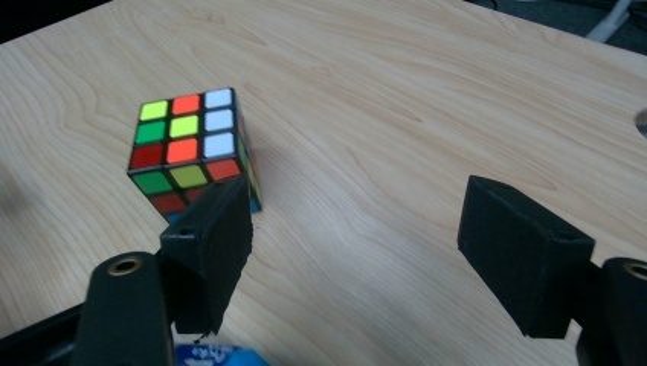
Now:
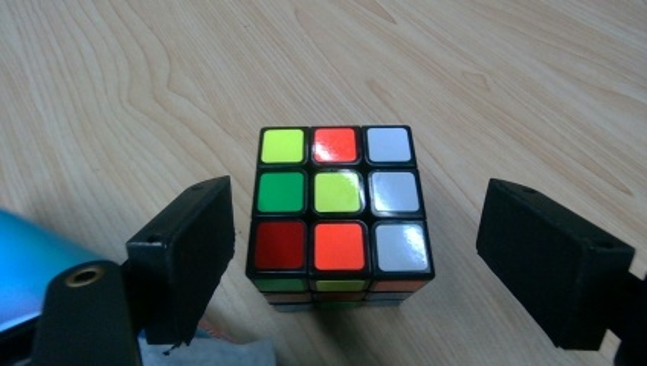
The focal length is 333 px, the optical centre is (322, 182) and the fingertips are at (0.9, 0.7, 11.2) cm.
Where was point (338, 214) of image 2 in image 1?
[183, 136]
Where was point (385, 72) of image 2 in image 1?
[257, 77]
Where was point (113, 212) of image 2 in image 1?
[57, 197]
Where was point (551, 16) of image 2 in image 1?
[377, 23]
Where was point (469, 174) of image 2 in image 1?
[313, 128]
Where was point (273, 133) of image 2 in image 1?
[149, 105]
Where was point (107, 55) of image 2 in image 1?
[47, 99]
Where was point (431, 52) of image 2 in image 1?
[291, 59]
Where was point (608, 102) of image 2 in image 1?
[412, 70]
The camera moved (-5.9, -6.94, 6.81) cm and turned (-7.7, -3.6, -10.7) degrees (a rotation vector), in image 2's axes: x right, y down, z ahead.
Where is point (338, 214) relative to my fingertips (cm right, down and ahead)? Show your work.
Same point in image 1: (183, 136)
Lens distortion: small
Corrected for the turn = (183, 136) rotated by (7.7, 3.6, 10.7) degrees = (218, 67)
Parallax in y = 67 - 214 = -147 px
Pixels from centre = 67 - 182 = -115 px
Depth = (focal length × move down - pixels from centre × move ahead) / parallax = (333 × (-6.94) - (-115) × 6.81) / (-147) = (-2311.02 - (-783.15)) / (-147) = -1527.87 / (-147) = 10.4 cm
Right of the camera = (x - centre x) × depth / focal length = (338 - 322) × 10.4 / 333 = 0.5 cm
Down from the camera = (y - centre y) × depth / focal length = (214 - 182) × 10.4 / 333 = 1.0 cm
From the fingertips = (right, down, depth) - fingertips = (0.5, 1.0, 10.4) - (0.9, 0.7, 11.2) = (-0.4, 0.3, -0.8) cm
Between the fingers? yes
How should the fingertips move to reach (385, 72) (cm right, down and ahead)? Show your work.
Same point in image 1: (257, 77)
Lens distortion: small
Corrected for the turn = (257, 77) rotated by (7.7, 3.6, 10.7) degrees = (301, 18)
Parallax in x = 301 - 385 = -84 px
Pixels from centre = 301 - 322 = -21 px
Depth = (focal length × move right - pixels from centre × move ahead) / parallax = (333 × (-5.9) - (-21) × 6.81) / (-84) = (-1964.7 - (-143.01)) / (-84) = -1821.69 / (-84) = 21.7 cm
Right of the camera = (x - centre x) × depth / focal length = (385 - 322) × 21.7 / 333 = 4.1 cm
Down from the camera = (y - centre y) × depth / focal length = (72 - 182) × 21.7 / 333 = -7.2 cm
From the fingertips = (right, down, depth) - fingertips = (4.1, -7.2, 21.7) - (0.9, 0.7, 11.2) = (3.2, -7.9, 10.5) cm
Between the fingers? no
